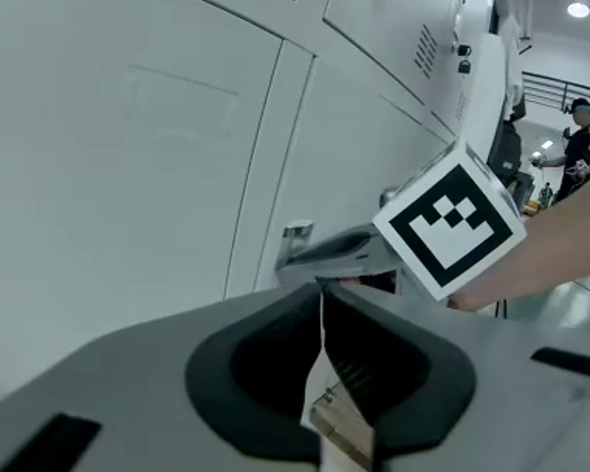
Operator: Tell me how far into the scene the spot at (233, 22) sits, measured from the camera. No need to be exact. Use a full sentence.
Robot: The camera's distance to the spot at (233, 22) comes out to 4 inches.
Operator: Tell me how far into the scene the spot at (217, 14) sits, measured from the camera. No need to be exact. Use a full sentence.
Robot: The camera's distance to the spot at (217, 14) comes out to 4 inches.
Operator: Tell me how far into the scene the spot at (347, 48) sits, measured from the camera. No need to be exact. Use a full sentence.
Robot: The camera's distance to the spot at (347, 48) comes out to 6 inches.
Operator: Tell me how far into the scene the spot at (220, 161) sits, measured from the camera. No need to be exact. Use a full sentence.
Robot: The camera's distance to the spot at (220, 161) comes out to 6 inches.
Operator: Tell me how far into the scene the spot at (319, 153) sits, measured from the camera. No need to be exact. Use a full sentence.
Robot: The camera's distance to the spot at (319, 153) comes out to 8 inches.
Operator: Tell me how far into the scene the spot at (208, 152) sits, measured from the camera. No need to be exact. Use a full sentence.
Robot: The camera's distance to the spot at (208, 152) comes out to 6 inches.
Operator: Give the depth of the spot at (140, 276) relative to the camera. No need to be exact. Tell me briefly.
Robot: The depth of the spot at (140, 276) is 6 inches.
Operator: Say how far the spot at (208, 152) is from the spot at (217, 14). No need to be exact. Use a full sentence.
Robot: The 3D distance between the spot at (208, 152) and the spot at (217, 14) comes to 3 inches.
